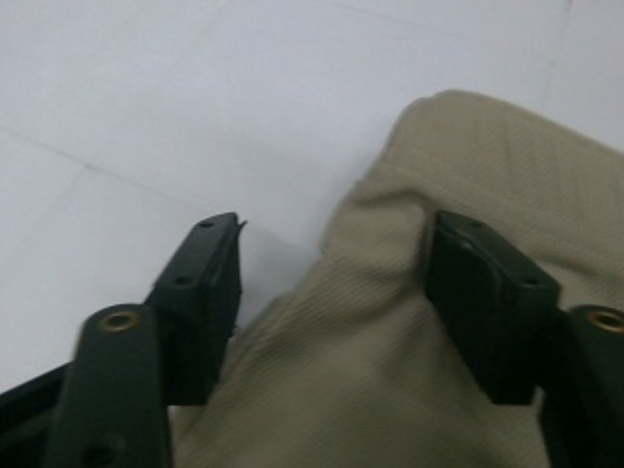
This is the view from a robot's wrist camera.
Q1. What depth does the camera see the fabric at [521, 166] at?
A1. 11.1 cm

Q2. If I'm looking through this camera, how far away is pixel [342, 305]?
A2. 9.4 cm

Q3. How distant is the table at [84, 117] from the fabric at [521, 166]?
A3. 13.7 cm

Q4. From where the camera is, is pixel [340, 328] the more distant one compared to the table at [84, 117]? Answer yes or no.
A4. No

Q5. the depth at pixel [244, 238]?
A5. 12.0 cm

